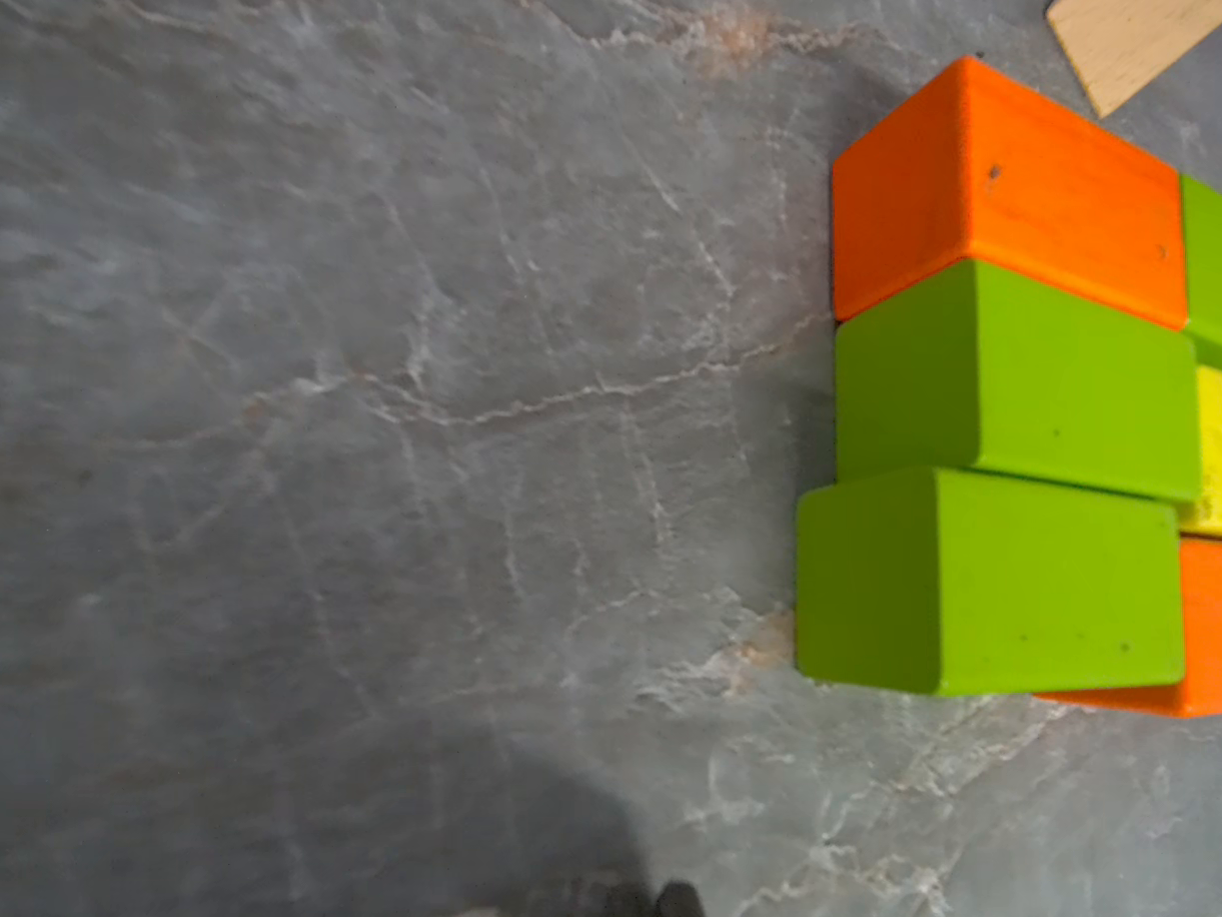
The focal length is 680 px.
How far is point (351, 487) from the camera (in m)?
0.087
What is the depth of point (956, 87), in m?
0.102
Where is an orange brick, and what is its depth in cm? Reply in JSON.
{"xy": [986, 174], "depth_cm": 10.1}
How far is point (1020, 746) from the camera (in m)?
0.140
